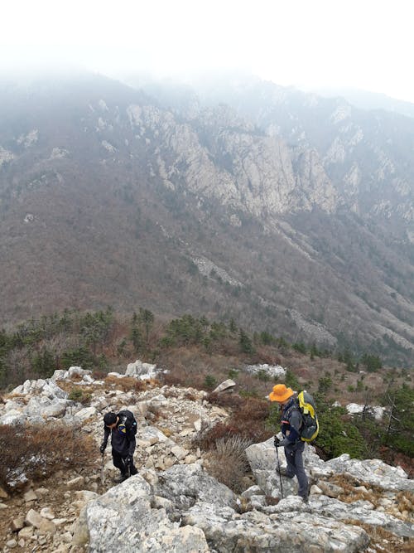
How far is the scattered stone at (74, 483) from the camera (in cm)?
646.5
